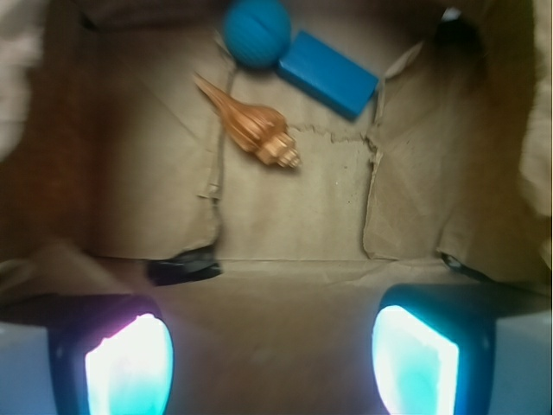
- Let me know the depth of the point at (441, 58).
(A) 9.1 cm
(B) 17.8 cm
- B
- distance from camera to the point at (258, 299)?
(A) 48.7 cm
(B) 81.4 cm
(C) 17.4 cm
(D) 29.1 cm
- C
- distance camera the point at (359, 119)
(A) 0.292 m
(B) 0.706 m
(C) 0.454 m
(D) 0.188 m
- D
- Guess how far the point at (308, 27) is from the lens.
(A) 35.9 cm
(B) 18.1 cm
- B
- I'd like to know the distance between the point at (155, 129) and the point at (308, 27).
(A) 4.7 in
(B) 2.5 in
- A
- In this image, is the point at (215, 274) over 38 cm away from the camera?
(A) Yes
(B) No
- B
